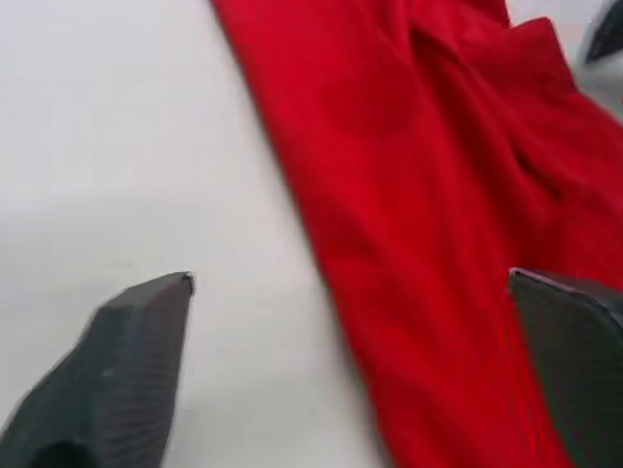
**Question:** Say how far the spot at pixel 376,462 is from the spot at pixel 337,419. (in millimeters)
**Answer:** around 15 mm

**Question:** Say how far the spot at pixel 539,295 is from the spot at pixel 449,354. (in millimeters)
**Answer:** around 68 mm

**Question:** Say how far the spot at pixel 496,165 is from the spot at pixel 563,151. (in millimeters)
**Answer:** around 50 mm

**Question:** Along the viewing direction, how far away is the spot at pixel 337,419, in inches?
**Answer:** around 5.3 in

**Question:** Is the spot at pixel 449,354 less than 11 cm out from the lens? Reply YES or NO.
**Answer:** NO

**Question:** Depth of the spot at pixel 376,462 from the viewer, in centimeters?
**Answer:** around 12.9 cm

